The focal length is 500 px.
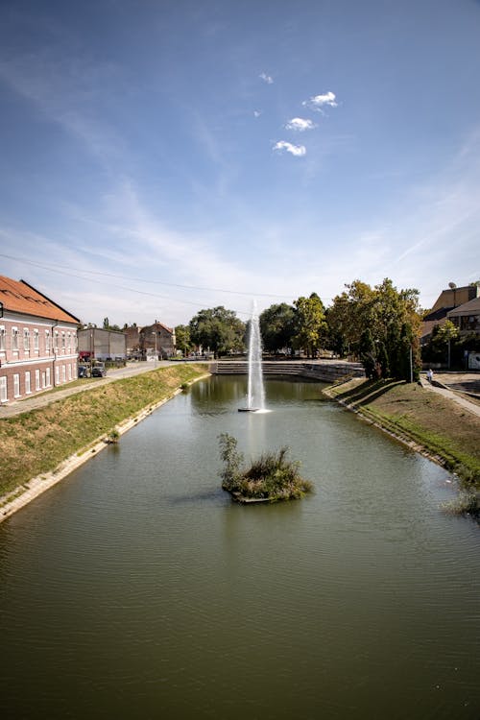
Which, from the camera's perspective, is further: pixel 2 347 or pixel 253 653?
pixel 2 347

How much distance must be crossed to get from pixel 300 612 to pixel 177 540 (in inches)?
208

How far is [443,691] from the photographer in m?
8.90

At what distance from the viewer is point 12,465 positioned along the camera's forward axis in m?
21.1

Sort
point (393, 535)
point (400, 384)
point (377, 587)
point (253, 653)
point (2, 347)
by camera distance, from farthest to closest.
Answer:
point (400, 384) > point (2, 347) > point (393, 535) > point (377, 587) > point (253, 653)

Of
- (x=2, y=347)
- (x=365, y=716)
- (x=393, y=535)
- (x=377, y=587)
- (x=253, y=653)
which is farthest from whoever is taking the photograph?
(x=2, y=347)

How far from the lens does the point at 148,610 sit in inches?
459

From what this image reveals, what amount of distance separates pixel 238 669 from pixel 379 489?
41.4 ft

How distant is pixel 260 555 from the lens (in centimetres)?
1448

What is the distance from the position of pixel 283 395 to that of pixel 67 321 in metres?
24.6

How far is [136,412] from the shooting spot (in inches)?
1630

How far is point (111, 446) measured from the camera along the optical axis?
98.2ft

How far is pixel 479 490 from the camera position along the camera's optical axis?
63.0 ft

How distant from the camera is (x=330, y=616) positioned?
11219mm

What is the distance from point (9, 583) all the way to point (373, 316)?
51.4 m

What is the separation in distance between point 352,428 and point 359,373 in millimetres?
27442

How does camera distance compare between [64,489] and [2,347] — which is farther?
[2,347]

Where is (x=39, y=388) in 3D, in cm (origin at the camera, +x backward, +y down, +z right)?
(-4022, 229, -1615)

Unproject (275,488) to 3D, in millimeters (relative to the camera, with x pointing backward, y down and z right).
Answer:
(-19312, 4967, 1358)

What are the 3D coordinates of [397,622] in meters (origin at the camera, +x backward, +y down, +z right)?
(-11.00, 5.80, 3.49)

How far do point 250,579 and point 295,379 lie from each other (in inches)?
2599

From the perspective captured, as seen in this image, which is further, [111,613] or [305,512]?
[305,512]

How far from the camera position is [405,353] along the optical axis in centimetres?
4550
